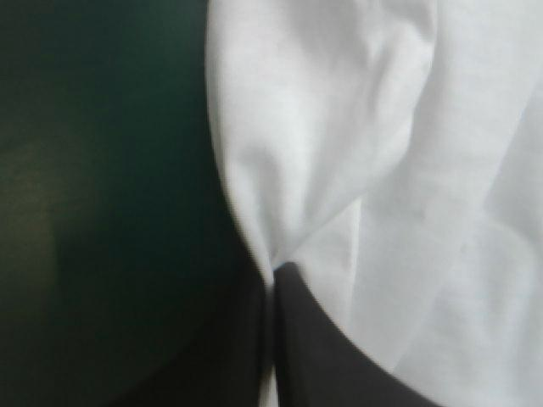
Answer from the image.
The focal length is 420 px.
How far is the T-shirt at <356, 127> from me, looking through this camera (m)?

It's roughly 0.117 metres from the lens.

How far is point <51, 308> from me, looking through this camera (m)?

It's roughly 0.116 metres from the lens.

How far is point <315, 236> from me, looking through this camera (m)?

It's roughly 0.122 metres from the lens.

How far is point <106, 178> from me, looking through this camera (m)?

It's roughly 0.110 metres from the lens.

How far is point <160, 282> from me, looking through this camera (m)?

It's roughly 0.118 metres from the lens.

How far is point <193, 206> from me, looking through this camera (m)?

It's roughly 0.114 metres from the lens.

